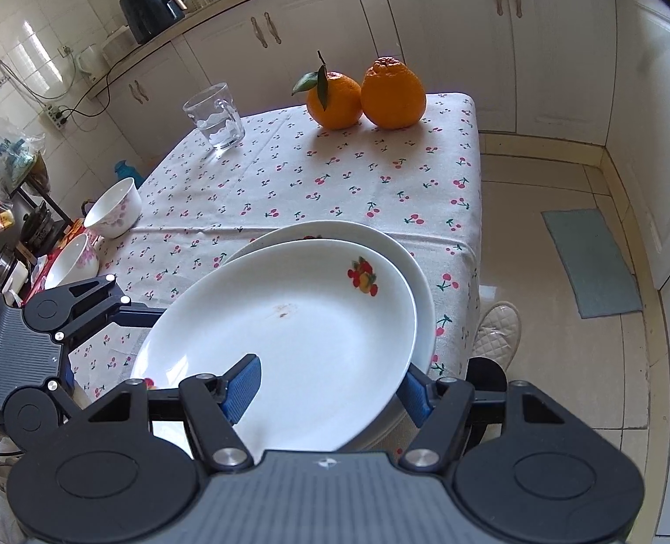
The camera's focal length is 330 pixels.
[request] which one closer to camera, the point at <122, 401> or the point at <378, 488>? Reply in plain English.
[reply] Comparing the point at <122, 401> with the point at <378, 488>, the nearer to the camera is the point at <378, 488>.
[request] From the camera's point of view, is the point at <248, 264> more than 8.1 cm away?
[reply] Yes.
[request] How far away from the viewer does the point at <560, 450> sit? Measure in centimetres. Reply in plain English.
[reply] In camera coordinates, the point at <560, 450> has a depth of 4.9 cm.
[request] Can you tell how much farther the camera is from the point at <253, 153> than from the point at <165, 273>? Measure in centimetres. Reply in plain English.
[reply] With the point at <165, 273> set to zero depth, the point at <253, 153> sits at 10.0 cm.
